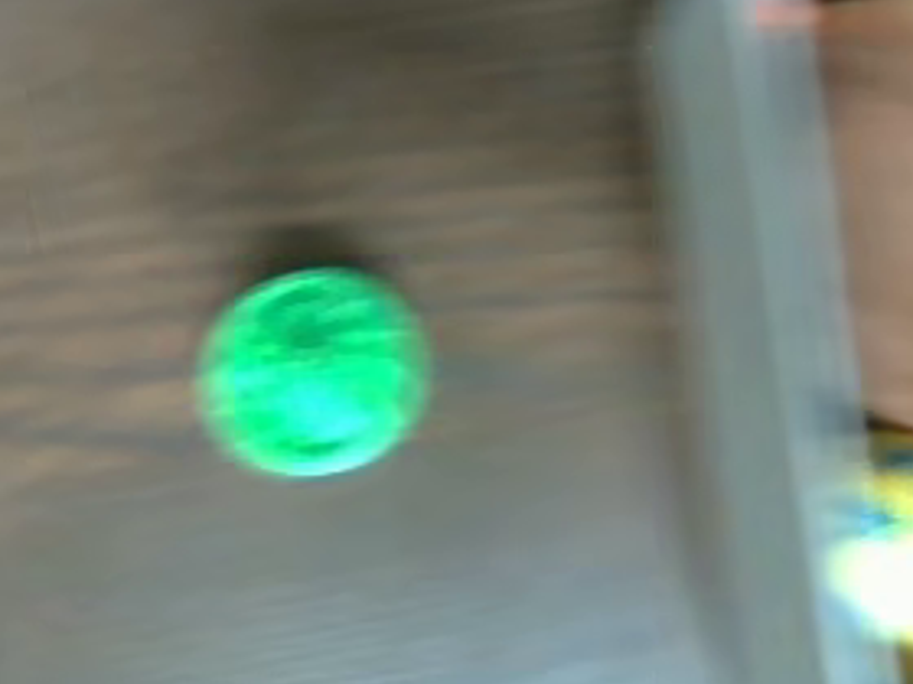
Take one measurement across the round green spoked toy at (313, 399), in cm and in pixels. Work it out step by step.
Actual size ≈ 5.2 cm
Endpoints: (313, 268), (313, 473)
Apparent size = 473 − 268 = 205 px
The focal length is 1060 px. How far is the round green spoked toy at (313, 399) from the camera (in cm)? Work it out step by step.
Distance from the camera = focal length × actual size / apparent size = 1060 × 5.2 / 205 = 26.9 cm
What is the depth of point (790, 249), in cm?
20.2
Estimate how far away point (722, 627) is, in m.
0.28
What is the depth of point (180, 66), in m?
0.31
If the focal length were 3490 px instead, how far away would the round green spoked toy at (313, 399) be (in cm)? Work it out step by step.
Distance from the camera = focal length × actual size / apparent size = 3490 × 5.2 / 205 = 88.5 cm
